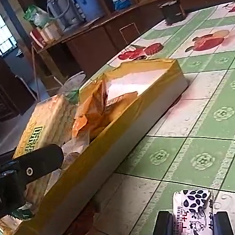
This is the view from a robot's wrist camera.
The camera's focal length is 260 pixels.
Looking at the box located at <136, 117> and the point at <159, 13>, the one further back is the point at <159, 13>.
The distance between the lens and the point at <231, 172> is 205 millimeters.
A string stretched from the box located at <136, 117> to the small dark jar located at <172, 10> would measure 470 millimeters.
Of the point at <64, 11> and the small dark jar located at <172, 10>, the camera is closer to the small dark jar located at <172, 10>.
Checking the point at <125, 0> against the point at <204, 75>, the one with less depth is the point at <204, 75>.
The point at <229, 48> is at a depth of 393 millimeters.
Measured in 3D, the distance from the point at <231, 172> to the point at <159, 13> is 1436 millimeters.
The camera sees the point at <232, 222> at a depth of 169 millimeters.
